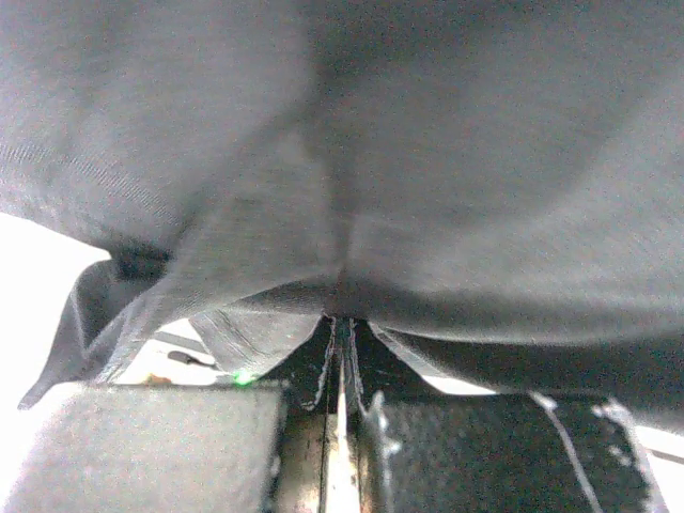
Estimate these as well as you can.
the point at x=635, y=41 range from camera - 2.8 inches.
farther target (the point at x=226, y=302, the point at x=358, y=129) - The point at x=226, y=302.
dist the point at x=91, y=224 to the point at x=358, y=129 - 3.6 inches.
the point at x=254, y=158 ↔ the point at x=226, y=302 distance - 2.5 inches.
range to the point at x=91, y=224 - 5.1 inches.
